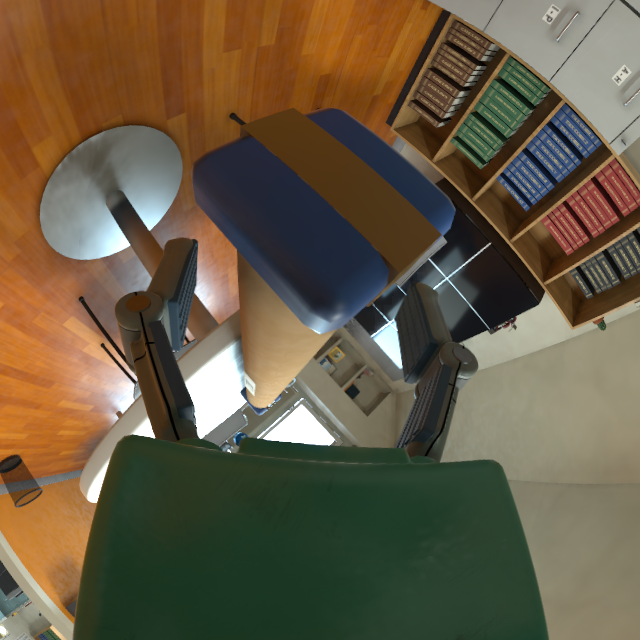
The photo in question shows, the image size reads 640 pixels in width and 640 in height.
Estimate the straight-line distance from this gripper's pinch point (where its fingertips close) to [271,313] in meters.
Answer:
0.02

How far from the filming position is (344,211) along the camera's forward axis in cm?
8.5

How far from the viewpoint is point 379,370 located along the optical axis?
4639 mm

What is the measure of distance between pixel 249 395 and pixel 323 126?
483 mm

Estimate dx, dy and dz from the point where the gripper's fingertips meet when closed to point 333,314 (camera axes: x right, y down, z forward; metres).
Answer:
(0.010, 0.011, -0.048)

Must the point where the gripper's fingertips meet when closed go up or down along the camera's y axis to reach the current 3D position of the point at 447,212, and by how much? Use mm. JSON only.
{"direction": "up", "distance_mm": 25}

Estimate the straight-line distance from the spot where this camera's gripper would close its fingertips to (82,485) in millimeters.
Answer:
466

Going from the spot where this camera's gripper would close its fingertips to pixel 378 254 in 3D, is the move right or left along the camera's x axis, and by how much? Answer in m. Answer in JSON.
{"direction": "right", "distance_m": 0.022}

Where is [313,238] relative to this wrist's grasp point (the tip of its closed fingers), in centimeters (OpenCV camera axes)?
(0.5, -0.9, -4.7)

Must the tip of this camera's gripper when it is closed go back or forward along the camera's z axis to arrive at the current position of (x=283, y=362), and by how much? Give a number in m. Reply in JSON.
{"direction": "forward", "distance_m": 0.075}

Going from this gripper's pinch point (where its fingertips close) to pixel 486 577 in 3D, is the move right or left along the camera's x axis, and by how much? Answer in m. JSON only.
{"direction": "right", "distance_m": 0.032}

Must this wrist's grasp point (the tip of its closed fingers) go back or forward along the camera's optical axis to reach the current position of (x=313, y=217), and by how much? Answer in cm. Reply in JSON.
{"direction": "back", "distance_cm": 4.4}

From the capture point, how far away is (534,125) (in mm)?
1197

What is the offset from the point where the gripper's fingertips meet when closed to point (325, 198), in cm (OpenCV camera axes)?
(0.8, -2.3, -4.1)

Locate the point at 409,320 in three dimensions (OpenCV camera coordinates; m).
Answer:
(0.037, 0.000, 0.124)

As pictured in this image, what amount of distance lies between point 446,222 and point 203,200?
0.265 feet

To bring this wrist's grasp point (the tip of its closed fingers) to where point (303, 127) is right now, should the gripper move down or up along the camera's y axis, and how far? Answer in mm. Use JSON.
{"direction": "up", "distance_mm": 55}

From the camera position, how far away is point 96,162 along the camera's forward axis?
0.63m

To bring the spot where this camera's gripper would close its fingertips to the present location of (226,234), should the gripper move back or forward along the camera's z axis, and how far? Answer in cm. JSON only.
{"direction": "back", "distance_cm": 3.5}
